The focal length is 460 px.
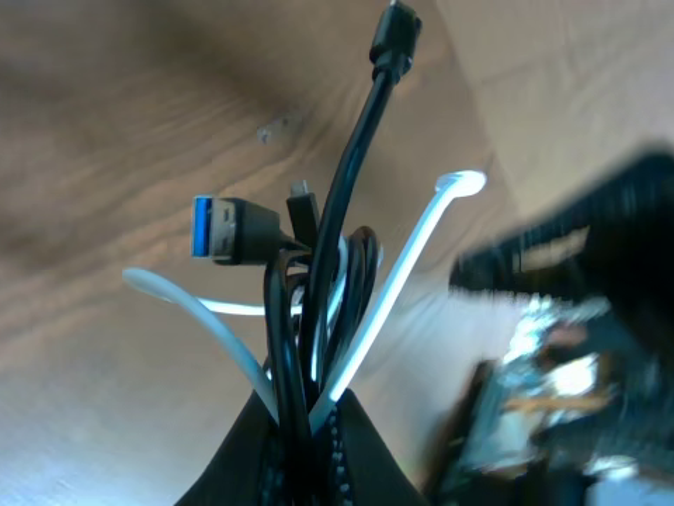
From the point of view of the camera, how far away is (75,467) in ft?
0.852

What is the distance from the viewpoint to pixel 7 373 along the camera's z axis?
0.794 feet

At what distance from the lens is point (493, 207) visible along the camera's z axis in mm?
826

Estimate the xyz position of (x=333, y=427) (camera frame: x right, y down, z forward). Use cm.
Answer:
(-0.1, 3.0, 7.8)

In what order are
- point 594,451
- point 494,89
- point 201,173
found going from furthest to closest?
point 494,89 > point 201,173 > point 594,451

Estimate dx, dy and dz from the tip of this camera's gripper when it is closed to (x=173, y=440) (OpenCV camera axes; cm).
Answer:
(-10.6, 9.7, 21.4)

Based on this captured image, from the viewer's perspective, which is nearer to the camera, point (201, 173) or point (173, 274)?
point (173, 274)

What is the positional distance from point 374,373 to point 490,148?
55.5 centimetres

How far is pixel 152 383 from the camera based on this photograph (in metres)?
0.305

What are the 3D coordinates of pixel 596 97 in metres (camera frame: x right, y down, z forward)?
(0.413, -0.249, 0.756)

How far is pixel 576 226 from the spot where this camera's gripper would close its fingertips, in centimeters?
11.1

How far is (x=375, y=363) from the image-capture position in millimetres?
496

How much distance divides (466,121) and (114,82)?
0.628 m

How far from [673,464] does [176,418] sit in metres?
0.280

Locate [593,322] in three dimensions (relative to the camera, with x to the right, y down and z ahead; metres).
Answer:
(0.106, 0.029, 0.196)

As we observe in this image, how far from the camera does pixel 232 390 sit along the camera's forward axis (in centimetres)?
35.3

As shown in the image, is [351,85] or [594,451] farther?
[351,85]

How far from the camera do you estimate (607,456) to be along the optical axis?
5.11 inches

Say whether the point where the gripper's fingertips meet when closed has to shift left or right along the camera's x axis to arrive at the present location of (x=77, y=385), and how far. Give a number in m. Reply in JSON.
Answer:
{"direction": "left", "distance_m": 0.152}

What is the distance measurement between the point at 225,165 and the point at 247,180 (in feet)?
0.082

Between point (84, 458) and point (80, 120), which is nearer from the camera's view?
point (84, 458)

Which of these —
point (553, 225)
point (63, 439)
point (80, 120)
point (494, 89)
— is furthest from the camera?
point (494, 89)

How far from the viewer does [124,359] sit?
11.54 inches

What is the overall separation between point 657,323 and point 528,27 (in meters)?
0.721

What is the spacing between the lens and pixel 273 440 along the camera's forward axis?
76mm

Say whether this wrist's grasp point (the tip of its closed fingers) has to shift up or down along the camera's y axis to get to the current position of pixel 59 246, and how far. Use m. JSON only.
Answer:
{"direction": "up", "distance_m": 0.038}

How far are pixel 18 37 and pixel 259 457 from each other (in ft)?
1.089
